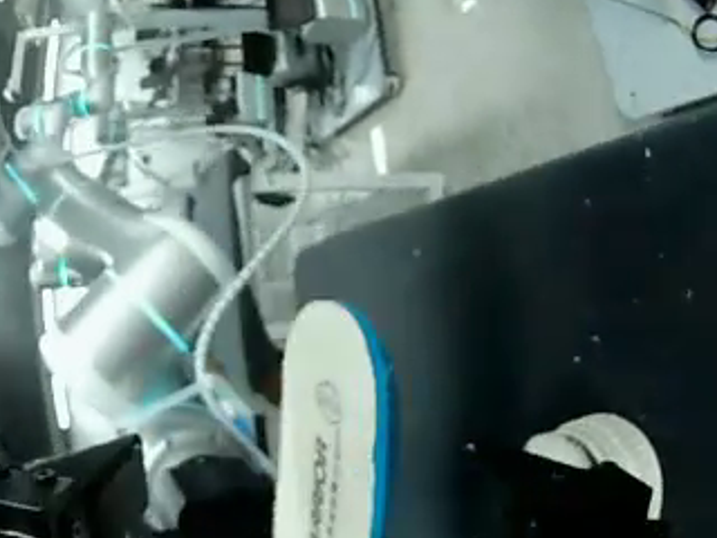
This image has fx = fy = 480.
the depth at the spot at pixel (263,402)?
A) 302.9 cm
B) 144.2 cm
B
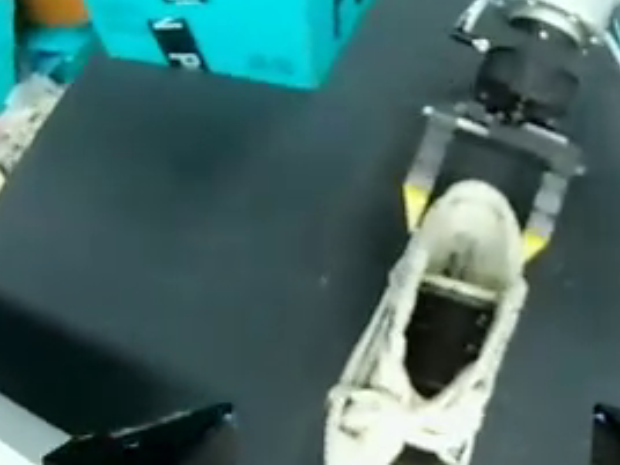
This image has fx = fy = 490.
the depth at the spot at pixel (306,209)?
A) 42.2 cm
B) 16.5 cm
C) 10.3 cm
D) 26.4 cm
A
